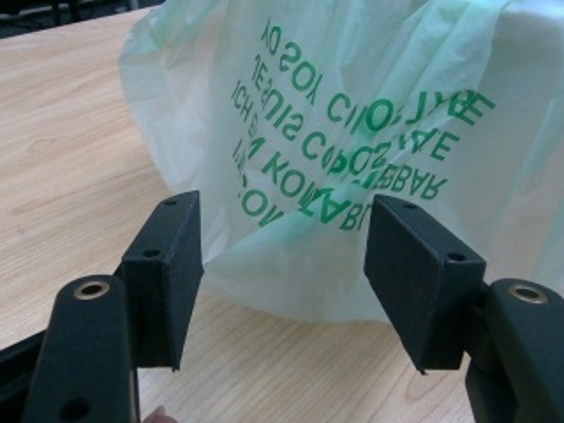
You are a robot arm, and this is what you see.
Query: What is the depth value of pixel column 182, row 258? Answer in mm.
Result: about 84 millimetres
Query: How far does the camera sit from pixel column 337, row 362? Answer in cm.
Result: about 19.2 centimetres
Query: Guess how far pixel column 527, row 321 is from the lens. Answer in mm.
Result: about 67 millimetres
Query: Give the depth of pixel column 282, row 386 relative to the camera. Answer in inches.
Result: about 7.1 inches
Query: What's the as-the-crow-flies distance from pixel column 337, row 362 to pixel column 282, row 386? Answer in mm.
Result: about 30 millimetres
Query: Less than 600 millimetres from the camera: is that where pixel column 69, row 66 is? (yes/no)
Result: yes
